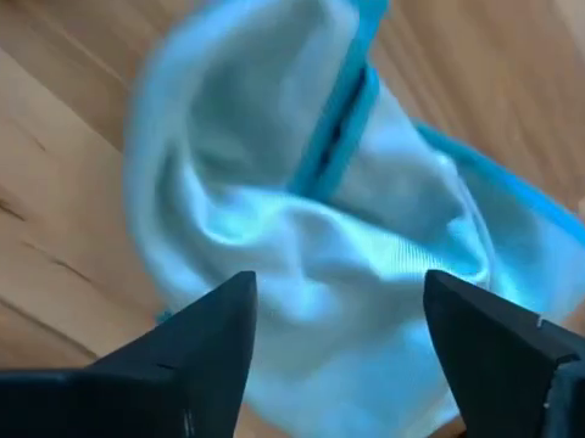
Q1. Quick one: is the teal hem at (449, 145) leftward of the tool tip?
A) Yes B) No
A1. B

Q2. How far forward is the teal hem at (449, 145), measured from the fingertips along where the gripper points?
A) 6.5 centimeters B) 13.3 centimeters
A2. A

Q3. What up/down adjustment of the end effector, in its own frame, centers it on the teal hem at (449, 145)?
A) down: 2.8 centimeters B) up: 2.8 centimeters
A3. B

